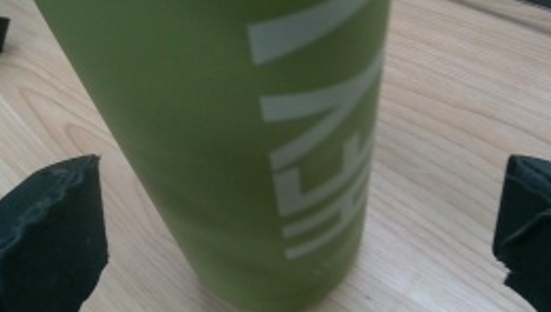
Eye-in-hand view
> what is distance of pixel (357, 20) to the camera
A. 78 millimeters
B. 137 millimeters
A. 78 millimeters
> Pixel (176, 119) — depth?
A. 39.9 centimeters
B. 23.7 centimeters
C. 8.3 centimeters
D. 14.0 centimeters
C. 8.3 centimeters
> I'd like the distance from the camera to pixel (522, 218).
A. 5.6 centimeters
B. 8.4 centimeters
B. 8.4 centimeters
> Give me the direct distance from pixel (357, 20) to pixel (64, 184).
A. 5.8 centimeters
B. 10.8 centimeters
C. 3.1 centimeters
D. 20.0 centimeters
A. 5.8 centimeters
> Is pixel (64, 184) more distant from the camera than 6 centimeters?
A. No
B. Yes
B. Yes
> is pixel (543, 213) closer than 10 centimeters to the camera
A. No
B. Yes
B. Yes
